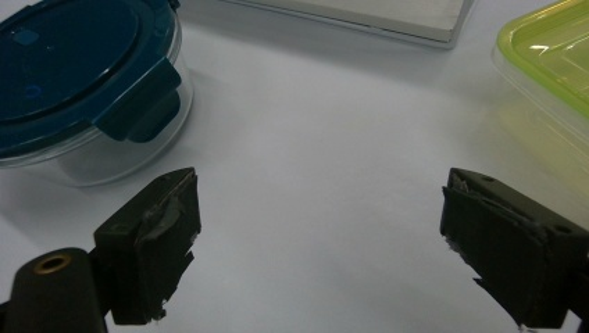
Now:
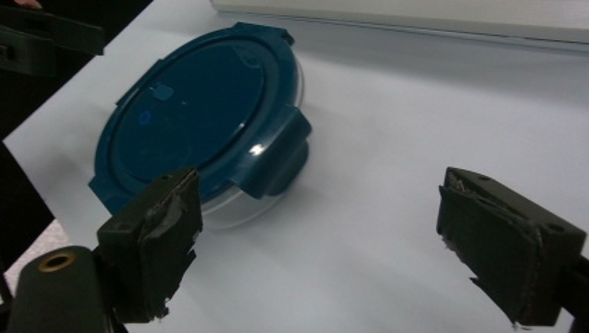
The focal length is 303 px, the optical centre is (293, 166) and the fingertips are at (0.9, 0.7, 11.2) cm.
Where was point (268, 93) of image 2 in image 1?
[140, 44]
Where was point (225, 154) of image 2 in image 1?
[85, 95]
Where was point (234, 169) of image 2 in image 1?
[92, 109]
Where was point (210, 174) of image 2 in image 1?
[66, 113]
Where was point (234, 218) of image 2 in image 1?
[101, 175]
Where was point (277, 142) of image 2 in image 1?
[139, 85]
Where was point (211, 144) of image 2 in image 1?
[72, 87]
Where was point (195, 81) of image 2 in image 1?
[65, 28]
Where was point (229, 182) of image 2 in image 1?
[86, 121]
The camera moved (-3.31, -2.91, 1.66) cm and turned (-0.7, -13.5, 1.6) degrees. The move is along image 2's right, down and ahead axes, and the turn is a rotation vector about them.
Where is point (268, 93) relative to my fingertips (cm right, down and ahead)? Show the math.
Same point in image 1: (140, 44)
Lens distortion: small
With the camera's turn undone = (140, 44) rotated by (0.7, 13.5, -1.6) degrees = (218, 53)
Shift in x = 218 - 268 = -50 px
Pixels from centre = 218 - 293 = -75 px
Depth = (focal length * move right - pixels from centre * move ahead) / shift = (303 * (-3.31) - (-75) * 1.66) / (-50) = (-1002.93 - (-124.5)) / (-50) = -878.43 / (-50) = 17.6 cm
Right of the camera = (x - centre x) * depth / focal length = (268 - 293) * 17.6 / 303 = -1.5 cm
Down from the camera = (y - centre y) * depth / focal length = (93 - 166) * 17.6 / 303 = -4.2 cm
From the fingertips = (right, down, depth) - fingertips = (-1.5, -4.2, 17.6) - (0.9, 0.7, 11.2) = (-2.4, -4.9, 6.4) cm
If I closed now, would that point be between the fingertips? no
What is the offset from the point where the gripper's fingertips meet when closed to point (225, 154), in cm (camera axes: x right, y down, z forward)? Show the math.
Same point in image 1: (85, 95)
Lens distortion: small
With the camera's turn undone = (85, 95) rotated by (0.7, 13.5, -1.6) degrees = (175, 104)
Shift in x = 175 - 225 = -50 px
Pixels from centre = 175 - 293 = -118 px
Depth = (focal length * move right - pixels from centre * move ahead) / shift = (303 * (-3.31) - (-118) * 1.66) / (-50) = (-1002.93 - (-195.88)) / (-50) = -807.05 / (-50) = 16.1 cm
Right of the camera = (x - centre x) * depth / focal length = (225 - 293) * 16.1 / 303 = -3.6 cm
Down from the camera = (y - centre y) * depth / focal length = (154 - 166) * 16.1 / 303 = -0.6 cm
From the fingertips = (right, down, depth) - fingertips = (-3.6, -0.6, 16.1) - (0.9, 0.7, 11.2) = (-4.5, -1.3, 4.9) cm
If I closed now, would that point be between the fingertips? no
